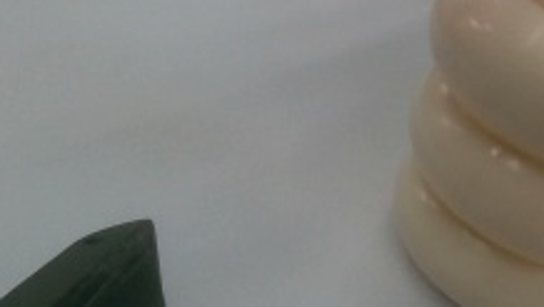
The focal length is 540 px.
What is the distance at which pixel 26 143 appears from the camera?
243 millimetres

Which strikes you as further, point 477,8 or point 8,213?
point 8,213

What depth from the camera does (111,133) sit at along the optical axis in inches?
9.80

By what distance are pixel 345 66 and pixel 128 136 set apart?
0.121 m

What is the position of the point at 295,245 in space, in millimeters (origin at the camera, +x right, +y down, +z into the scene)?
(9, 34, 199)

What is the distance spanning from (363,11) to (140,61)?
0.143 meters

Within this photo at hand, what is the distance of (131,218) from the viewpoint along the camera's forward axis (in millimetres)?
208

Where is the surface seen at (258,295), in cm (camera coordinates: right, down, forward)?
(-0.4, 4.8, 18.3)

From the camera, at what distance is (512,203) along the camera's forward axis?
0.449 ft

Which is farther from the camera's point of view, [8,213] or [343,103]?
[343,103]

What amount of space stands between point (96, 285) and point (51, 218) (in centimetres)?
14.6

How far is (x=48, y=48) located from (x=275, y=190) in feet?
0.509

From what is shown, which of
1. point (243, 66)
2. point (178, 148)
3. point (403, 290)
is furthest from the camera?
point (243, 66)

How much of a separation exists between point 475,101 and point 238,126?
138 millimetres

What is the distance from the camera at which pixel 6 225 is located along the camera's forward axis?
207mm

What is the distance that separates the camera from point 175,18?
33.2cm

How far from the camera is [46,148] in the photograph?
24.0cm

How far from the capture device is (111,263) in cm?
7.9

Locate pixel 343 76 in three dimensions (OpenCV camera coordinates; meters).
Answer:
(0.039, -0.041, 0.291)

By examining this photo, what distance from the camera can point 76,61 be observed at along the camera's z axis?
29.3 cm

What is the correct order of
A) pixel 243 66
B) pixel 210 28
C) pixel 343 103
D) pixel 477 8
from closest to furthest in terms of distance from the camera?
pixel 477 8 → pixel 343 103 → pixel 243 66 → pixel 210 28

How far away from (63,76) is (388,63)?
0.542ft

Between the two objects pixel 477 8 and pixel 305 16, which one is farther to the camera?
pixel 305 16
